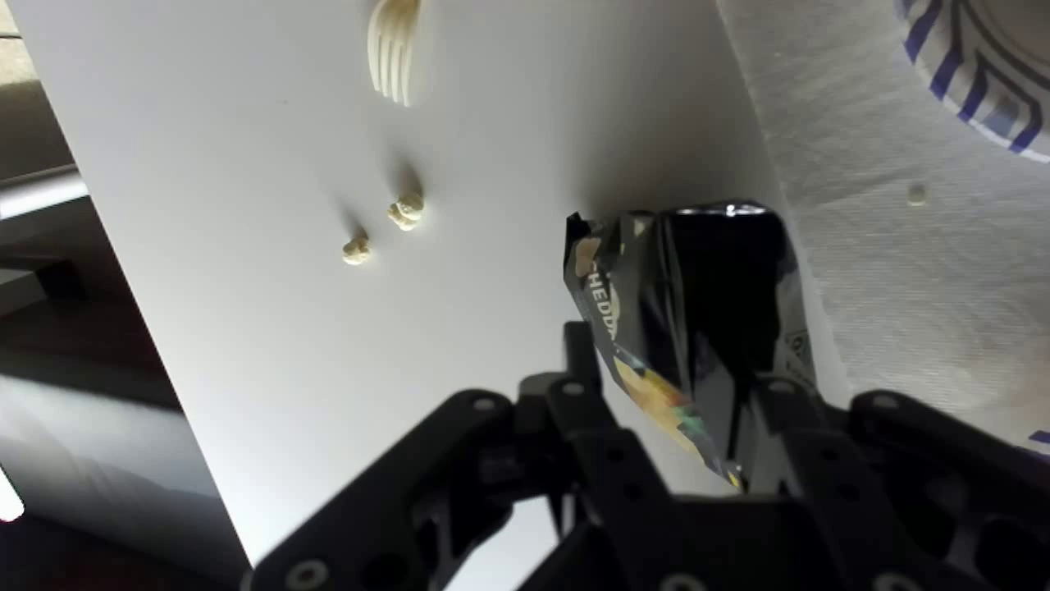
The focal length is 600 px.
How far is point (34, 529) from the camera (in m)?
1.50
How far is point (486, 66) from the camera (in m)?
0.29
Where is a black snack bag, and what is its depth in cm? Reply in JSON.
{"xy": [694, 317], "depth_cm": 16.8}
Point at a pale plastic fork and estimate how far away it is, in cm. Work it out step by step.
Position in the image: (391, 25)
Edge pixels: (367, 48), (412, 53)
Apparent span = √((412 − 367)² + (53 − 48)²) = 45 px
Physical span ≈ 2.3 cm
Depth = focal length × physical span ÷ apparent span = 600 × 2.3 ÷ 45 = 30.7 cm
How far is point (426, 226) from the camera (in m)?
0.34
